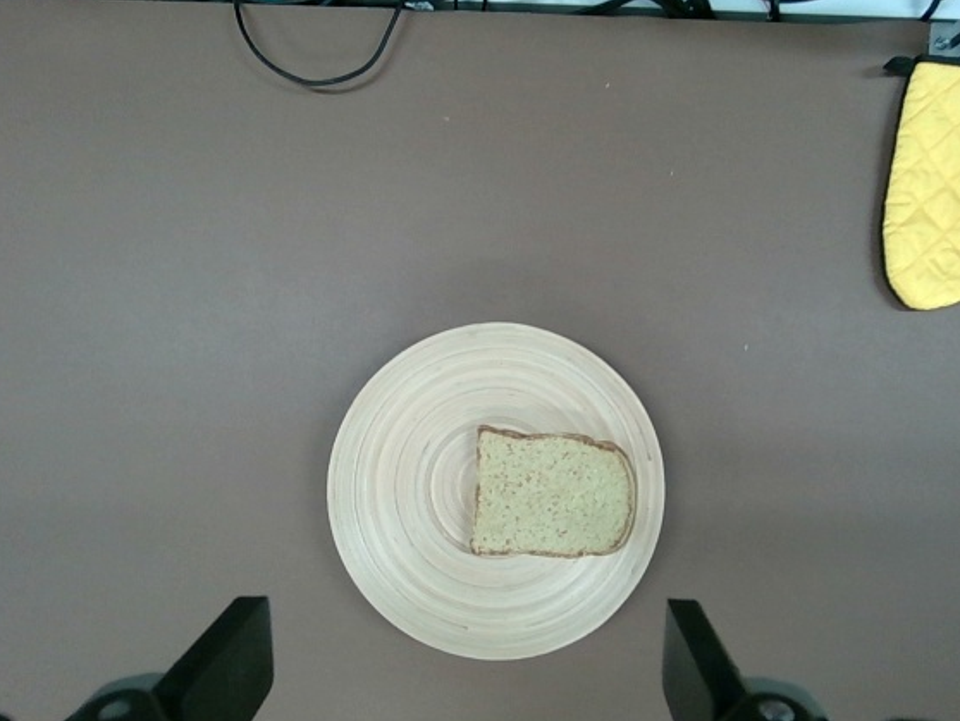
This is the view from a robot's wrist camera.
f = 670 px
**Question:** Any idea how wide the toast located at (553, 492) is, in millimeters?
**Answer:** Around 141 mm.

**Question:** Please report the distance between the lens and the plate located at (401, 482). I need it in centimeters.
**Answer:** Around 61.7 cm.

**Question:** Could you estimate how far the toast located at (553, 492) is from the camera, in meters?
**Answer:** Around 0.599 m.

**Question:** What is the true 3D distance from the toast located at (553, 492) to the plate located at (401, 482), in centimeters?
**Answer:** Around 14.0 cm.

